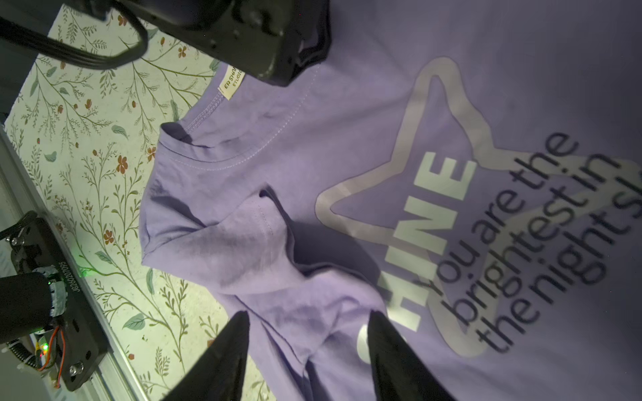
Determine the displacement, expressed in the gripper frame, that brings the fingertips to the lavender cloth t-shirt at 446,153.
9.3 cm right / 4.3 cm up / 8.3 cm forward
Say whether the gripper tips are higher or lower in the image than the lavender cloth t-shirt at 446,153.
lower
